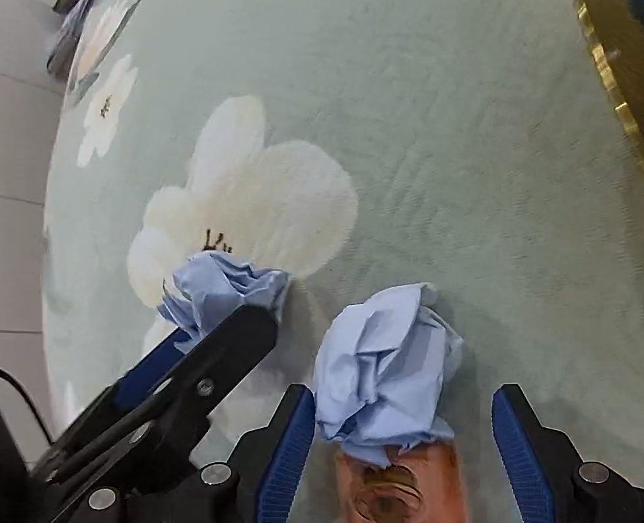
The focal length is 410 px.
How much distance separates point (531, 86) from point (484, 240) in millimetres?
66

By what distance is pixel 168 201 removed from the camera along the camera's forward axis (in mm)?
266

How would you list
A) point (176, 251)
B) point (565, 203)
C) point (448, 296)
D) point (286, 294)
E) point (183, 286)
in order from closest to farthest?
point (565, 203) → point (448, 296) → point (183, 286) → point (286, 294) → point (176, 251)

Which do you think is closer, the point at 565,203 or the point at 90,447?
the point at 90,447

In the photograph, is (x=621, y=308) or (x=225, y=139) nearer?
(x=621, y=308)

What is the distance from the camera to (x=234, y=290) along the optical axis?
159mm

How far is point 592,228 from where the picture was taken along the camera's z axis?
0.115 meters

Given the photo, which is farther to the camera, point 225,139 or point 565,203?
point 225,139

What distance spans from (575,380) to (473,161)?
0.291ft

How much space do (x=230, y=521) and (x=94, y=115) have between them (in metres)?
0.497

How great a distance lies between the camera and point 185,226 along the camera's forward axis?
0.810ft

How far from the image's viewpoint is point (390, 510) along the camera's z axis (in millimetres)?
123

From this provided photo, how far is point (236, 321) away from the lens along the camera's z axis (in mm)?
144

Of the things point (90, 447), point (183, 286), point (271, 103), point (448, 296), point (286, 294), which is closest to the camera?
point (90, 447)

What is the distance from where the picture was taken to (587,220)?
11.6 centimetres

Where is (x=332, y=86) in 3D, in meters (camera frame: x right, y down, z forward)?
(0.002, -0.088, 0.193)

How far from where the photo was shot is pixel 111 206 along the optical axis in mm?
329

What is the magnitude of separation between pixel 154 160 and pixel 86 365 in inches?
7.88

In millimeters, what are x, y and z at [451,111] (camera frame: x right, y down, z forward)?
(50, -62, 153)

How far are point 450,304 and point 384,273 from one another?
0.099ft

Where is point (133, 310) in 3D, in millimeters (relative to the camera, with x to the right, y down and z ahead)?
(-141, 33, 278)

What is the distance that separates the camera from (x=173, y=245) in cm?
25.3

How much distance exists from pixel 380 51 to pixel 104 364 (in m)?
0.309
